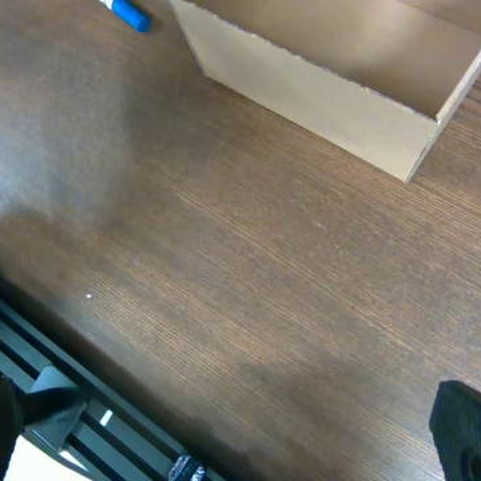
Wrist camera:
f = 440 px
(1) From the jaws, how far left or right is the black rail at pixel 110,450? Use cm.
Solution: 8.9 cm left.
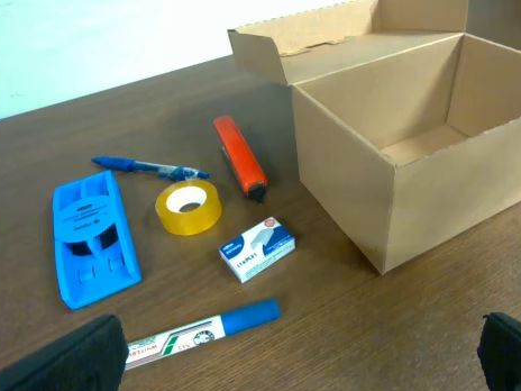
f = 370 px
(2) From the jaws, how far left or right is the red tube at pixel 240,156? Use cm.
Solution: 6.2 cm left.
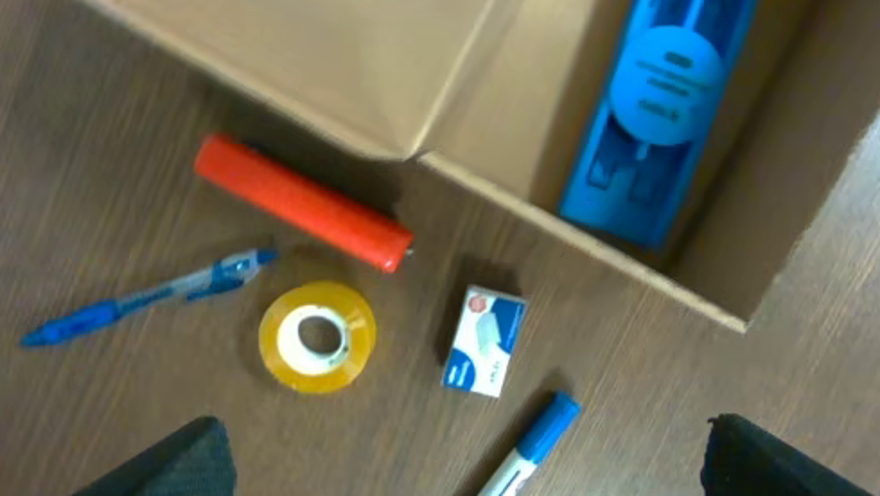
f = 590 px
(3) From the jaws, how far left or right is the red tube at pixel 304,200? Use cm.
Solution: 7.8 cm left.
